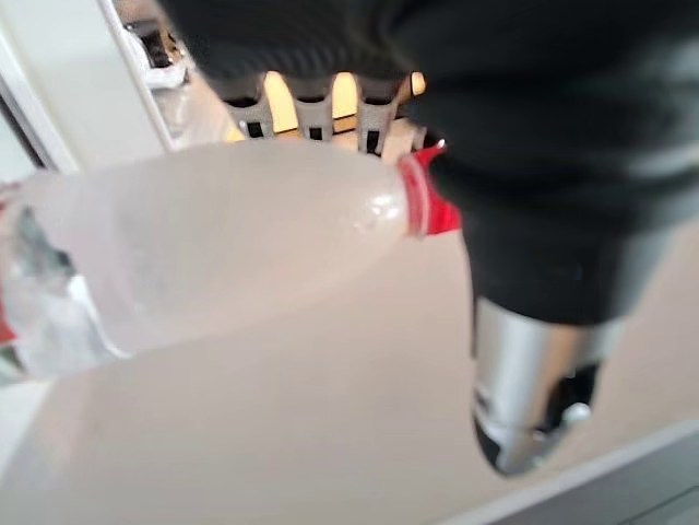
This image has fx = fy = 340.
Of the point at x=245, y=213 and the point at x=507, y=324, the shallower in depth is the point at x=507, y=324.
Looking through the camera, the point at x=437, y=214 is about 11.7 cm away.
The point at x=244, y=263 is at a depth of 9.7 cm.
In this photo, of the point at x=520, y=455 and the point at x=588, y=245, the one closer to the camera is the point at x=588, y=245.
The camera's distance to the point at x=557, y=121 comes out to 4.7 cm.
